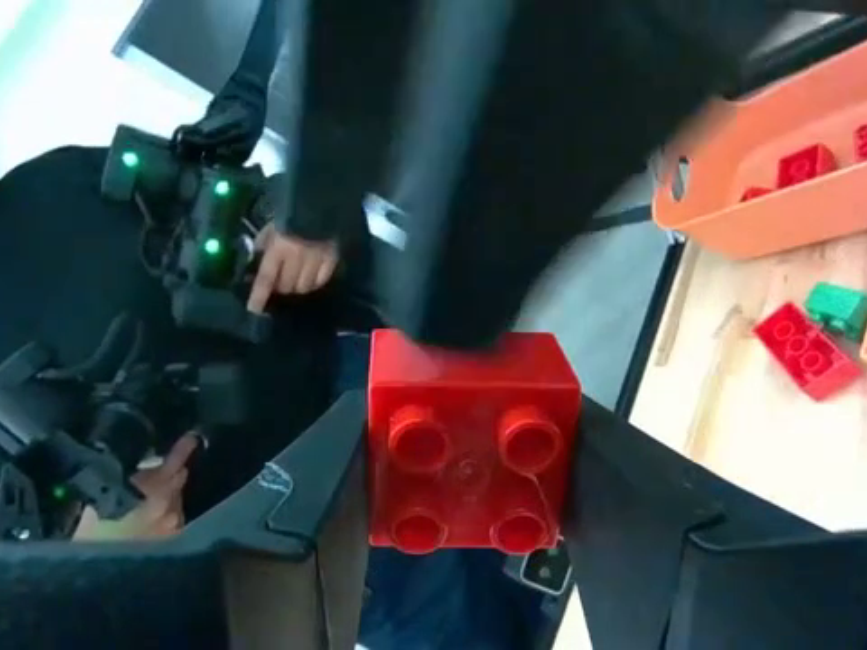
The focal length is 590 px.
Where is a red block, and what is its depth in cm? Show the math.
Pixel: (822, 369)
Edges: (767, 315), (840, 388)
Apparent span = √((840 − 767)² + (388 − 315)²) = 103 px
Physical span ≈ 6.5 cm
Distance from the camera = focal length × physical span / apparent span = 590 × 6.5 / 103 = 37.2 cm
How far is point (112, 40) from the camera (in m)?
2.751
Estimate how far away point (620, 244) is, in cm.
207.4
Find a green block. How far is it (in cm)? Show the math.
Pixel: (839, 306)
Edges: (829, 331), (847, 289)
Apparent span = √((847 − 829)² + (331 − 289)²) = 46 px
Physical span ≈ 2.7 cm
Distance from the camera = focal length × physical span / apparent span = 590 × 2.7 / 46 = 34.6 cm
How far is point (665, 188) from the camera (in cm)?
49.7
